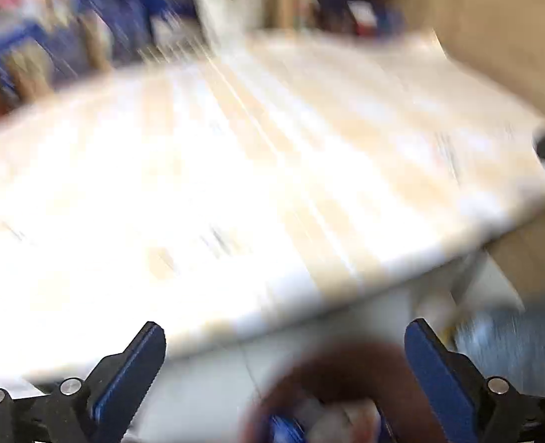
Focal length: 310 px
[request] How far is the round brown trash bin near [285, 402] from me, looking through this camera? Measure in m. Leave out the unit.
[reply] 0.324
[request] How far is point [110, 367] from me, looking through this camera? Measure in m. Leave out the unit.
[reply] 0.076
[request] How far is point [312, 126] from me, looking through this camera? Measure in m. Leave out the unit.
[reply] 0.331
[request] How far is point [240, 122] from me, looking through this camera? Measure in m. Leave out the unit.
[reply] 0.339
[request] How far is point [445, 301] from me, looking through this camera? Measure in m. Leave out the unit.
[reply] 0.613
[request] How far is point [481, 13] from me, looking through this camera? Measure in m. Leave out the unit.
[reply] 0.552
